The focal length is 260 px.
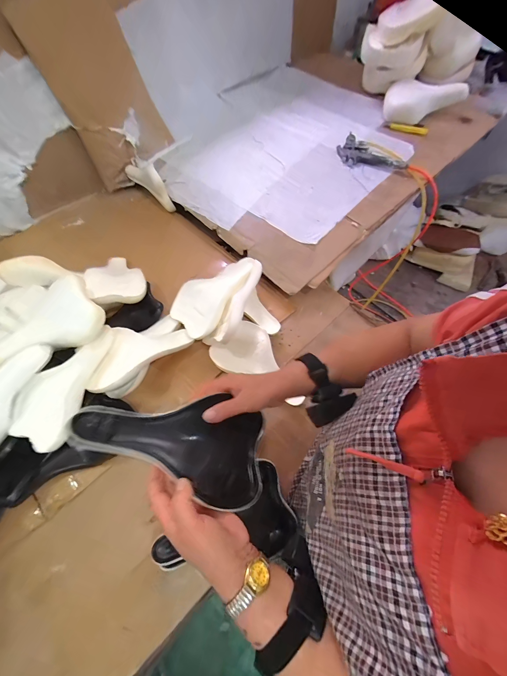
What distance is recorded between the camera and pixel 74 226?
90.8 centimetres

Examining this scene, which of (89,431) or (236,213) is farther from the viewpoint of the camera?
(236,213)

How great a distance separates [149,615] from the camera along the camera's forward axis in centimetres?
44.5

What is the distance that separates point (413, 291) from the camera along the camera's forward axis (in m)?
1.51

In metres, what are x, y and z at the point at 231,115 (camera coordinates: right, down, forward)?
(-0.099, -0.990, 1.173)

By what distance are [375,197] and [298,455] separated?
28.25 inches

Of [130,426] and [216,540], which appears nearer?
[216,540]

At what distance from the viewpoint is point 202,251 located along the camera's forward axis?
0.81m

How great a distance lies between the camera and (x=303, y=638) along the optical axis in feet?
0.81

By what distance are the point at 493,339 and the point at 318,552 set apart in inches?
10.90

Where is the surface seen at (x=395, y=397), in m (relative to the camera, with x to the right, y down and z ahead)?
(0.132, 0.055, 0.245)

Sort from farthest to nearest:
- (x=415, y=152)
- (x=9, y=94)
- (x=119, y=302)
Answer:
(x=415, y=152)
(x=9, y=94)
(x=119, y=302)

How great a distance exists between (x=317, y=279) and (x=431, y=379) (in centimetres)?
55.2

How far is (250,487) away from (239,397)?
0.11 meters

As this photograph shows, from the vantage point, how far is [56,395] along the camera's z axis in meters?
0.46

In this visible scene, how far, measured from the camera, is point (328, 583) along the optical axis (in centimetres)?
26.2

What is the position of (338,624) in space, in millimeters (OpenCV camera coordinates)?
(74, 249, 229)

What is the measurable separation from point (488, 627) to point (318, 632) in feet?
0.61

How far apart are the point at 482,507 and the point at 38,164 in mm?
1290

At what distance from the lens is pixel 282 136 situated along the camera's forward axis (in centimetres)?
100.7

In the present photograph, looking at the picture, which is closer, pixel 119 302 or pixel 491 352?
pixel 491 352

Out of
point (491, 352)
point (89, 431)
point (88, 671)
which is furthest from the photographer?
point (88, 671)

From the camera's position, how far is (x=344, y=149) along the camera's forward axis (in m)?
0.86
